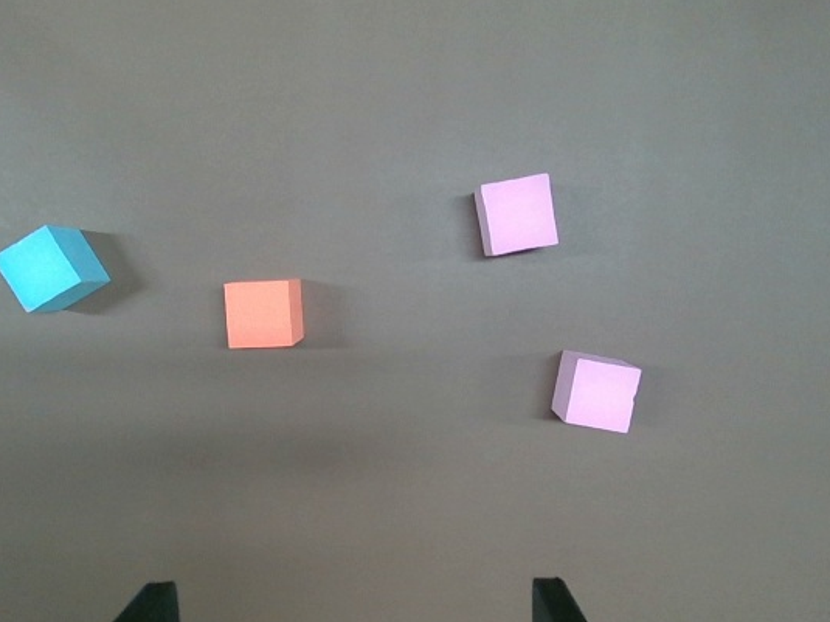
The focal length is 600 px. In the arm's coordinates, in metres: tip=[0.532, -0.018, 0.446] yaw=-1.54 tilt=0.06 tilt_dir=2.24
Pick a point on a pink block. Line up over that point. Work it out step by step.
Pink block: at (596, 385)
Going straight down, the gripper lands at: (403, 360)
Offset right in the picture ≈ 0.179 m
Offset up in the picture ≈ -0.017 m
Picture right, in the arm's axes = (cos(yaw), sin(yaw)) = (cos(-1.54), sin(-1.54)) = (0.031, -1.000)
Picture up, in the arm's axes = (-sin(yaw), cos(yaw)) = (1.000, 0.031)
Move = offset right × picture right + offset up × picture up = 0.179 × (0.031, -1.000) + (-0.017) × (1.000, 0.031) = (-0.011, -0.180) m
Target = tip + move = (0.532, -0.018) + (-0.011, -0.180) = (0.521, -0.198) m
Length of the move = √((-0.011)² + (-0.180)²) = 0.180 m
Lined up before the move (within 0.02 m)? 0.180 ≥ 0.02, so no
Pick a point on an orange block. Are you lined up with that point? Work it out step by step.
Orange block: at (264, 315)
Going straight down, the gripper lands at: (403, 360)
Offset right in the picture ≈ -0.123 m
Offset up in the picture ≈ 0.051 m
Picture right, in the arm's axes = (cos(yaw), sin(yaw)) = (cos(-1.54), sin(-1.54)) = (0.031, -1.000)
Picture up, in the arm's axes = (-sin(yaw), cos(yaw)) = (1.000, 0.031)
Move = offset right × picture right + offset up × picture up = -0.123 × (0.031, -1.000) + 0.051 × (1.000, 0.031) = (0.047, 0.125) m
Target = tip + move = (0.532, -0.018) + (0.047, 0.125) = (0.579, 0.107) m
Length of the move = √(0.047² + 0.125²) = 0.134 m
Lined up (within 0.02 m)? 0.134 ≥ 0.02, so no
